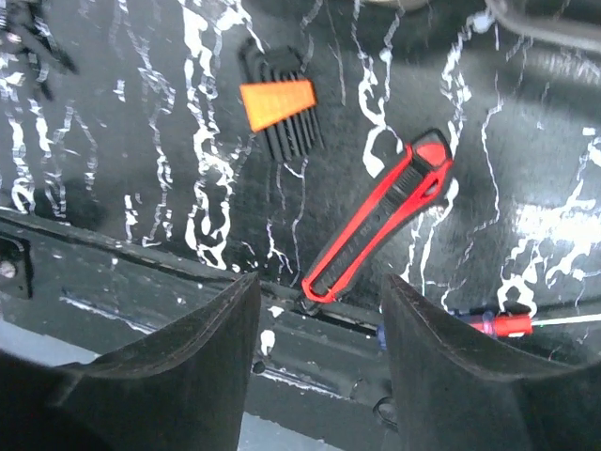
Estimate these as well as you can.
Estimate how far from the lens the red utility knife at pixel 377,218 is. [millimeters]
Roughly 267 millimeters.
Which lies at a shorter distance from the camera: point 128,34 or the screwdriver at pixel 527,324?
The screwdriver at pixel 527,324.
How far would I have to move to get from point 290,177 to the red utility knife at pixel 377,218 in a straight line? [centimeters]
Roughly 7.2 centimeters.
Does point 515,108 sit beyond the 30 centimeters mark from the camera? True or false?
False.
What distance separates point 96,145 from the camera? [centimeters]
Roughly 36.1 centimeters.
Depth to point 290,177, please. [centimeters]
Roughly 29.8 centimeters.
